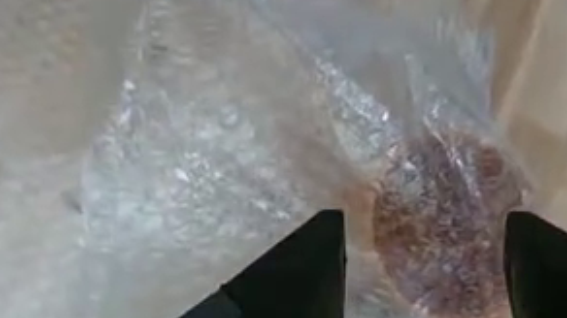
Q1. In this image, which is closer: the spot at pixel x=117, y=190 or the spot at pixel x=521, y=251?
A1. spot at pixel x=521, y=251

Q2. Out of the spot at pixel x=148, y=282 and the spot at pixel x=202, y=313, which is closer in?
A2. spot at pixel x=202, y=313

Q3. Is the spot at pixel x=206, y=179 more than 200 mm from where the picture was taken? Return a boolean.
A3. true

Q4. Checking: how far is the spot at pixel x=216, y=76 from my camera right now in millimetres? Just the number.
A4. 374

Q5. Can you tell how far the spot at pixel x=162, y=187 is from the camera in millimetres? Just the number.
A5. 356

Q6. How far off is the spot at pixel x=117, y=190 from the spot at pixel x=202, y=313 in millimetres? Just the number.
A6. 289

